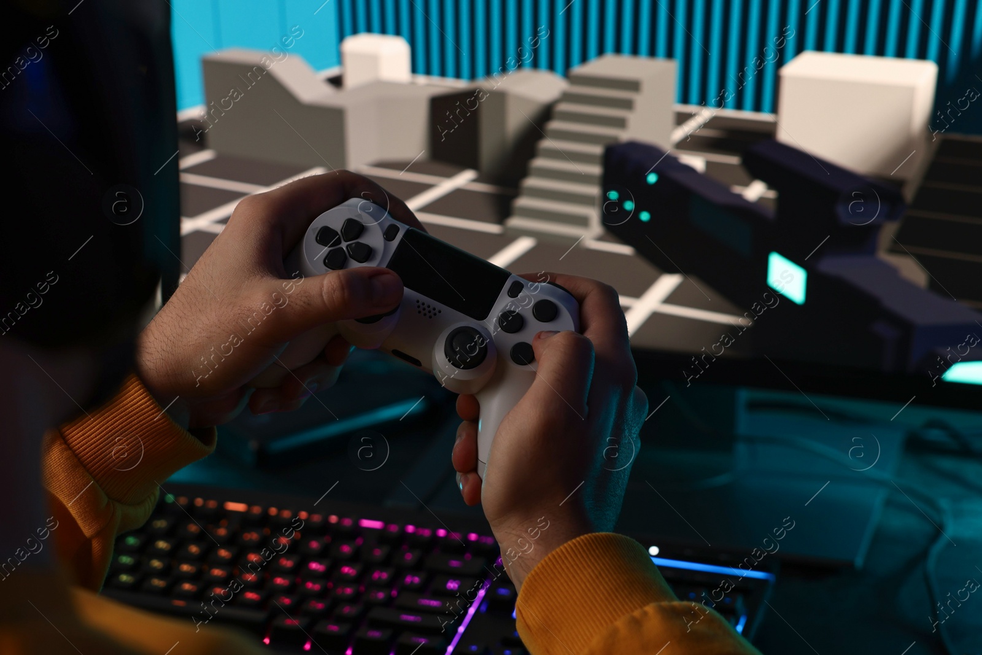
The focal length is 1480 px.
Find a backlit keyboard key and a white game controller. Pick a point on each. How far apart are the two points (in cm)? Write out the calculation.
Backlit keyboard key: at (407, 620), depth ≈ 80.5 cm
White game controller: at (432, 310), depth ≈ 77.3 cm
Difference across the image ≈ 16.9 cm
Depth difference = 80.5 - 77.3 = 3.2 cm
Total distance = √(difference across the image² + depth difference²) = √(16.9² + 3.2²) = 17.2 cm
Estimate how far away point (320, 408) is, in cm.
107.6
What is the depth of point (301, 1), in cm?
99.5
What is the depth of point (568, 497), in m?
0.661
